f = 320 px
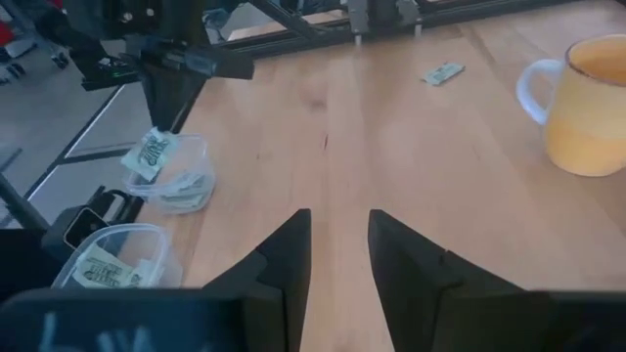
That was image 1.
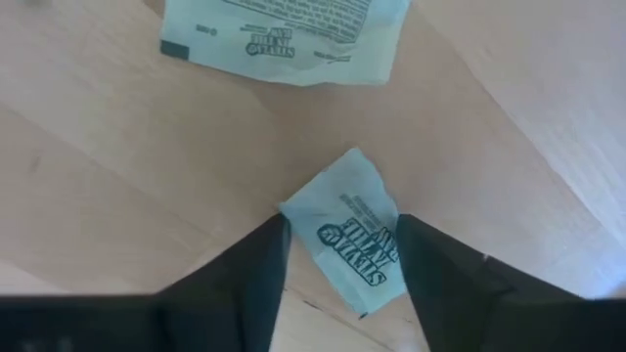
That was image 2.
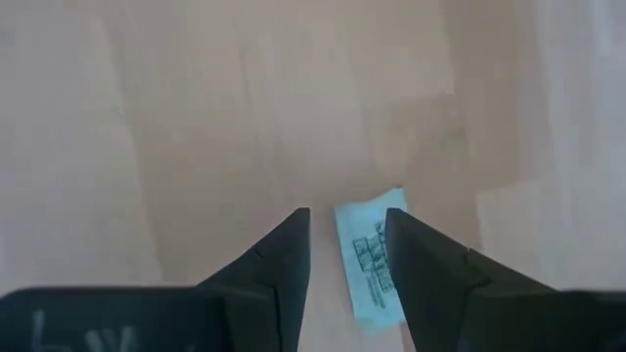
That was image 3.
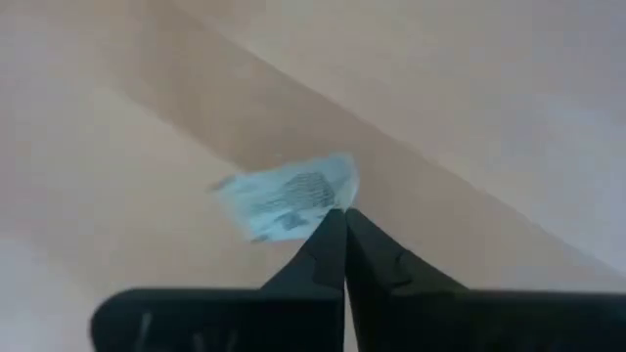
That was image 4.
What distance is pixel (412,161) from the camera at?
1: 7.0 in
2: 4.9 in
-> 2
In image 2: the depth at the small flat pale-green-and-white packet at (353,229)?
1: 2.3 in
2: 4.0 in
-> 2
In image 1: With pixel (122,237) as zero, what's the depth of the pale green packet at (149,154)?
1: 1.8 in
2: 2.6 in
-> 1
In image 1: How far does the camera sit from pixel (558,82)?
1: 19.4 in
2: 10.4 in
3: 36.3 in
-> 2
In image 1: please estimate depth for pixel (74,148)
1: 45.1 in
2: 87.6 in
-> 2
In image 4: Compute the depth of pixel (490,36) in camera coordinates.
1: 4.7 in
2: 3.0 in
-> 1
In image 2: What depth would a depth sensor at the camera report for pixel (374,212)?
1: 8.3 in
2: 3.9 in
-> 2
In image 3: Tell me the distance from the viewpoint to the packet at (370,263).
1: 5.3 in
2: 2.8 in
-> 1
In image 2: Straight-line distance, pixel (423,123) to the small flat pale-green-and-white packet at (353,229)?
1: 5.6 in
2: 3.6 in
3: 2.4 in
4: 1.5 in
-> 4
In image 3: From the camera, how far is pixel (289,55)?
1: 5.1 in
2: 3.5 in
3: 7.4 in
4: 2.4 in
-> 1
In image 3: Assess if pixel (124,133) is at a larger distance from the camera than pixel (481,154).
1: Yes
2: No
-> 2
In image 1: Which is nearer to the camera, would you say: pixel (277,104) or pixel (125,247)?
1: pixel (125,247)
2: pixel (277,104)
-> 1
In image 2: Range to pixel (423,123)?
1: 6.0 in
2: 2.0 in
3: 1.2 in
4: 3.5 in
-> 4
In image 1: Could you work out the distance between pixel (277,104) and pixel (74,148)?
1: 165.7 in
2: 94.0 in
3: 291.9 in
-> 2
